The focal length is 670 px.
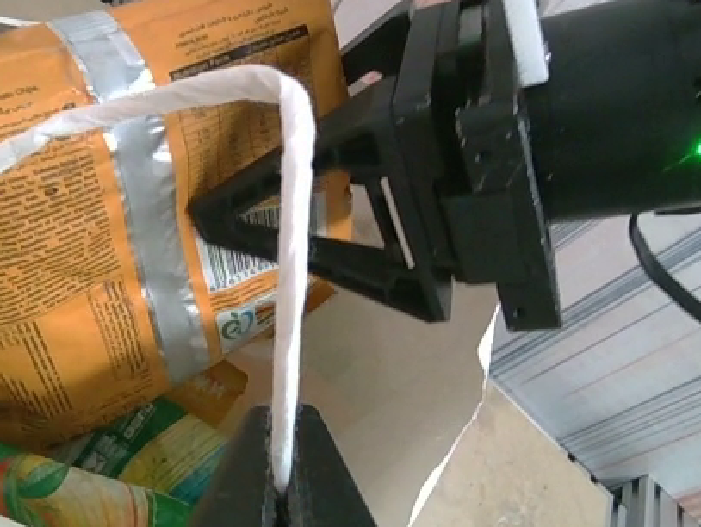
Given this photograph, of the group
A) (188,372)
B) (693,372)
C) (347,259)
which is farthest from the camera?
(693,372)

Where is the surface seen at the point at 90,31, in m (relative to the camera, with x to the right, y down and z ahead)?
(-0.068, -0.061, 0.165)

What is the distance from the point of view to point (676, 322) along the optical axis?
624 mm

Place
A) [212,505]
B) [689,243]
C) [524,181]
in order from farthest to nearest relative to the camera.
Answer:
1. [689,243]
2. [524,181]
3. [212,505]

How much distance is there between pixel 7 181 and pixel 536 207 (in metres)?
0.126

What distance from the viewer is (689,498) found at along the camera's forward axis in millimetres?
714

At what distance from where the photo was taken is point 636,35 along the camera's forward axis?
159 mm

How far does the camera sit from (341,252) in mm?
196

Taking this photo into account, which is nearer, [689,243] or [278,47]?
[278,47]

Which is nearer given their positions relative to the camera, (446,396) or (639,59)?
(639,59)

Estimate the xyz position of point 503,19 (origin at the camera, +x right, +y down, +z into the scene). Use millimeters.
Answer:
(38, -61, 169)

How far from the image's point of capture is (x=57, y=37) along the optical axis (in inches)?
6.46

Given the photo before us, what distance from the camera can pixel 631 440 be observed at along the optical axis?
703mm

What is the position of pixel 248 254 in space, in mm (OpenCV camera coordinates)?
(-32, -3, 208)

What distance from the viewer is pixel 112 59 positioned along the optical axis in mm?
166

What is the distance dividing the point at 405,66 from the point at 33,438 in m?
0.164

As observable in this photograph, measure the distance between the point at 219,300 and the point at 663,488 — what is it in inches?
25.09

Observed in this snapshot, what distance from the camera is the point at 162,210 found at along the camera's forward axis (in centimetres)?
19.2

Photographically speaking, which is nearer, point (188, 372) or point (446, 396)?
point (446, 396)

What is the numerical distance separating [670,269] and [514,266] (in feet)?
1.631

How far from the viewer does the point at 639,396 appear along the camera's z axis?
67.5cm

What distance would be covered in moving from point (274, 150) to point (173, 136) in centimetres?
3.0
